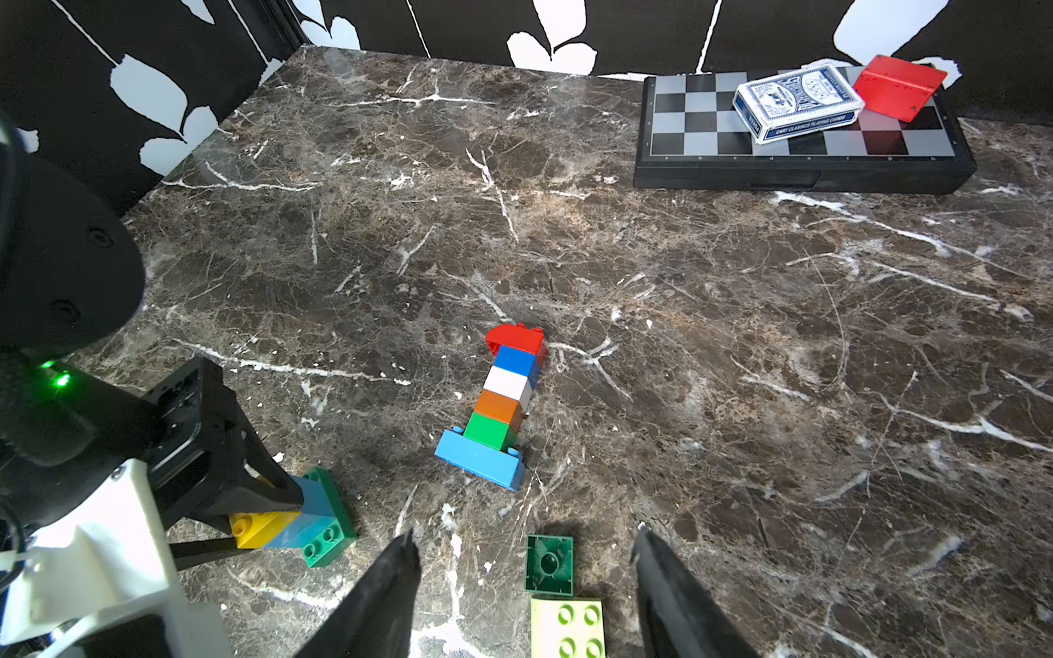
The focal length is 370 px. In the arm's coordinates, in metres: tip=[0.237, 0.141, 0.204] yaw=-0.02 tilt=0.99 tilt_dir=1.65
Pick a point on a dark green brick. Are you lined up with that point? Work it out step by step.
Dark green brick: at (549, 563)
Going straight down, the gripper lands at: (565, 559)
Error right in the image: about -0.011 m
Error up in the image: about -0.002 m
Image right, in the arm's axes = (cos(yaw), sin(yaw)) = (cos(-0.02), sin(-0.02)) = (1.000, -0.020)
Image up, in the arm's axes = (-sin(yaw), cos(yaw)) = (0.020, 1.000)
Move = error right * image right + error up * image up = -0.011 * (1.000, -0.020) + (-0.002) * (0.020, 1.000) = (-0.011, -0.002) m
Goal = tip + move = (0.237, 0.141) + (-0.011, -0.002) = (0.226, 0.139) m
Distance to move = sqrt((-0.011)^2 + (-0.002)^2) = 0.011 m
Lined up (within 0.02 m)? 0.011 < 0.02, so yes
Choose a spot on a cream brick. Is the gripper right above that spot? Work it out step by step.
Cream brick: at (568, 628)
Going straight down, the gripper lands at: (565, 559)
Error right in the image: about 0.000 m
Error up in the image: about -0.035 m
Image right, in the arm's axes = (cos(yaw), sin(yaw)) = (cos(-0.02), sin(-0.02)) = (1.000, -0.020)
Image up, in the arm's axes = (-sin(yaw), cos(yaw)) = (0.020, 1.000)
Move = error right * image right + error up * image up = 0.000 * (1.000, -0.020) + (-0.035) * (0.020, 1.000) = (-0.001, -0.035) m
Goal = tip + move = (0.237, 0.141) + (-0.001, -0.035) = (0.236, 0.106) m
Distance to move = sqrt((-0.001)^2 + (-0.035)^2) = 0.035 m
Lined up (within 0.02 m)? 0.035 >= 0.02, so no
